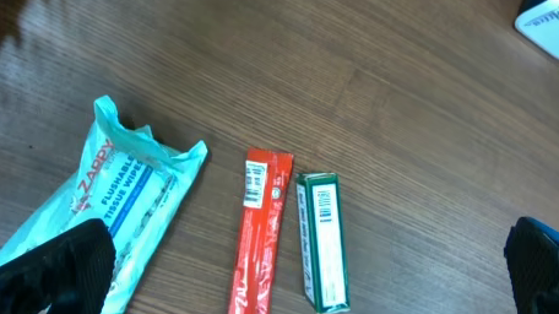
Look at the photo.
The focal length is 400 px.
1. The gripper should point straight at the green box located at (326, 281). How far must it move in each in-plane direction?
Right: 10 millimeters and down: 160 millimeters
2. How far is the green box located at (326, 281) from me, looking through this camera?
273 millimeters
